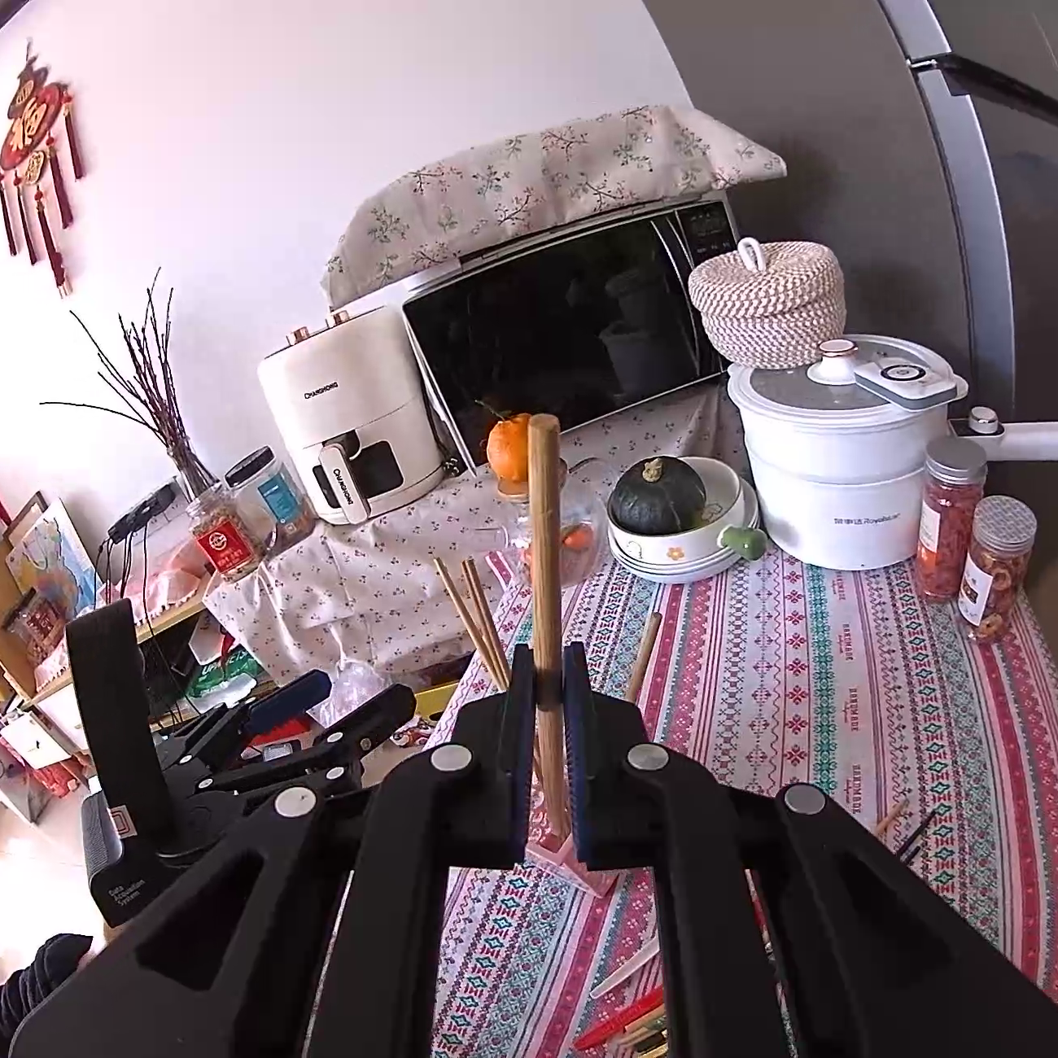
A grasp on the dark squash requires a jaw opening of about 10 cm.
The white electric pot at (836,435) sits 35 cm from the camera.
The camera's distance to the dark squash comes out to 50 cm.
